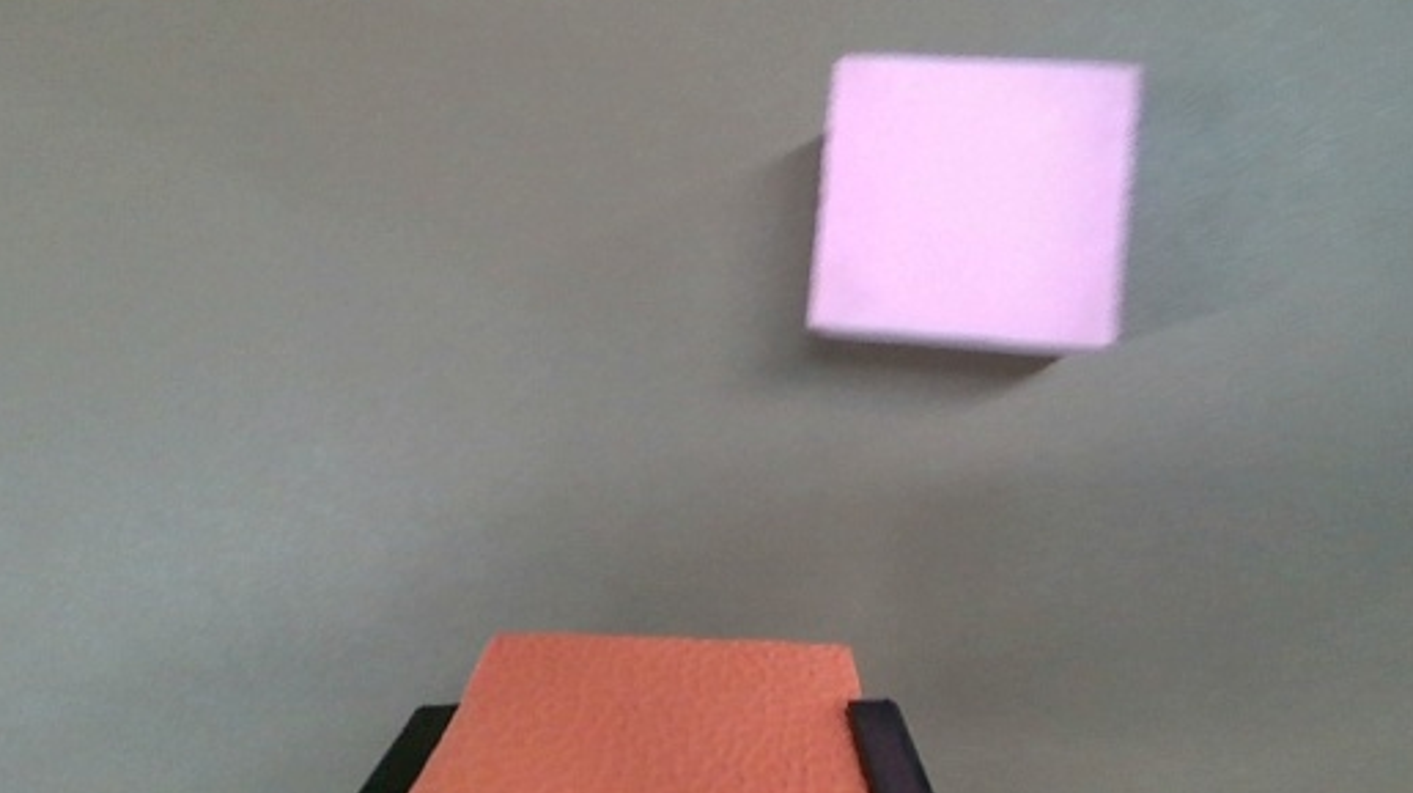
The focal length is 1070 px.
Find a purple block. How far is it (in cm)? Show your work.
Position in the image: (975, 190)
Opposite edges: (820, 189), (1126, 212)
Size in pixels = sqrt((1126 - 820)^2 + (212 - 189)^2) = 307 px
Actual size: about 6.4 cm
Depth = focal length * actual size / size in pixels = 1070 * 6.4 / 307 = 22.3 cm
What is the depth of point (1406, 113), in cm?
26.8
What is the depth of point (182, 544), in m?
0.318
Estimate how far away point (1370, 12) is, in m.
0.269
